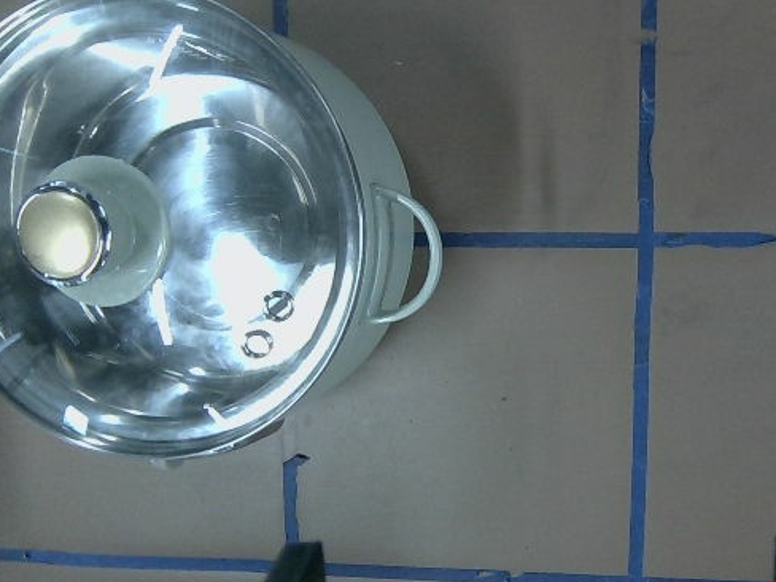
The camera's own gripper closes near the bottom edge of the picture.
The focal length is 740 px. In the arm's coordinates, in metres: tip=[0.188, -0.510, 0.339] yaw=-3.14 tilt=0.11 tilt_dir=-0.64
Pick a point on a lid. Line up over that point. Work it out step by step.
Lid: pixel (145, 77)
Where the gripper would land: (553, 347)
Error right in the picture ~ -0.239 m
Error up in the picture ~ 0.174 m
Picture right, in the arm's axes = (cos(yaw), sin(yaw)) = (cos(-3.14), sin(-3.14)) = (-1.000, -0.002)
Picture up, in the arm's axes = (-sin(yaw), cos(yaw)) = (0.002, -1.000)
Move = error right * picture right + error up * picture up = -0.239 * (-1.000, -0.002) + 0.174 * (0.002, -1.000) = (0.239, -0.174) m
New position = tip + move = (0.188, -0.510) + (0.239, -0.174) = (0.427, -0.684) m
Distance to move = sqrt(0.239**2 + (-0.174)**2) = 0.296 m
Lined up before moving (within 0.02 m)? 0.296 >= 0.02, so no
